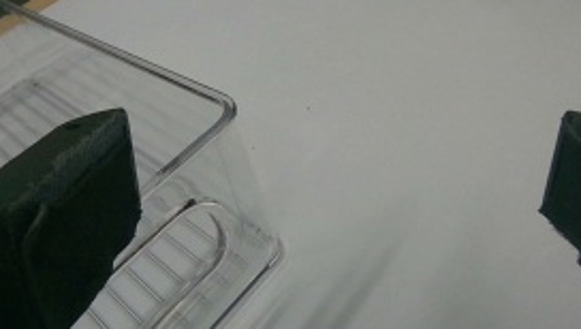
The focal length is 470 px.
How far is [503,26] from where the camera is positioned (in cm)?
25.3

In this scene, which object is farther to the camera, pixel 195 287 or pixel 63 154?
pixel 195 287

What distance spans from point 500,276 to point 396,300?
0.037 meters

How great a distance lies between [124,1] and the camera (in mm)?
390

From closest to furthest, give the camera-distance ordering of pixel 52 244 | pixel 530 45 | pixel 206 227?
1. pixel 52 244
2. pixel 206 227
3. pixel 530 45

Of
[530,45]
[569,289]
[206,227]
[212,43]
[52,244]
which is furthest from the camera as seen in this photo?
[212,43]

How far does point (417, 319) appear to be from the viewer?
0.154 metres

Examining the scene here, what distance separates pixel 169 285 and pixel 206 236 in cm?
2.4

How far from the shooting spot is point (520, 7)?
262mm

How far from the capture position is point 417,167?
19.9cm

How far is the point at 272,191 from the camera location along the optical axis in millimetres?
208

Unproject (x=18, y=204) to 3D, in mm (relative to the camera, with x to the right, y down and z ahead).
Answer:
(-37, 5, 64)

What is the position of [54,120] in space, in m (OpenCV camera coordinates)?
(-0.143, -0.027, 0.285)

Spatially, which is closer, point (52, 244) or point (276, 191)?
point (52, 244)

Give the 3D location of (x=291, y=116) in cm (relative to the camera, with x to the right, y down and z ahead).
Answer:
(0.1, -2.5, 24.0)

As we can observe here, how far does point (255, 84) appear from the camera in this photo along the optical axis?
267mm

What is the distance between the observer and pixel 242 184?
0.491 ft

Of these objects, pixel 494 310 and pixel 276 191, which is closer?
pixel 494 310

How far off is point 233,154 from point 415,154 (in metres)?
0.097

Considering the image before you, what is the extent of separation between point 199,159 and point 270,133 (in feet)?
0.357

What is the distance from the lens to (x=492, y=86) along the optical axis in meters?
0.222

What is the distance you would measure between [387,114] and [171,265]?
0.121m

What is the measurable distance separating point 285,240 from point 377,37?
0.145 meters
